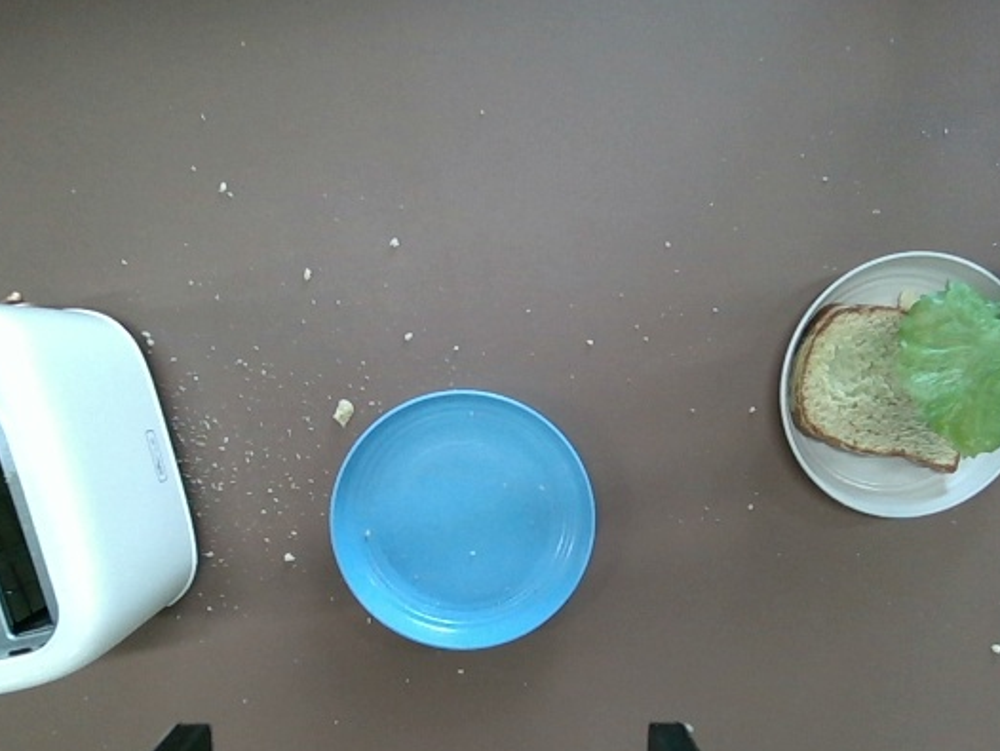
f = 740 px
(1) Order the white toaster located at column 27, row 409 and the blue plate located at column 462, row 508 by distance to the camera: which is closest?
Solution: The white toaster
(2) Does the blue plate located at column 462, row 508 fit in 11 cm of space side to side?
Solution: No
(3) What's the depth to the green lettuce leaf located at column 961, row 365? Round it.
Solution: Roughly 49 cm
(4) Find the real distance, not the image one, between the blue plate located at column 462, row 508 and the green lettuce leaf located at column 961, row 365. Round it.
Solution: Roughly 36 cm
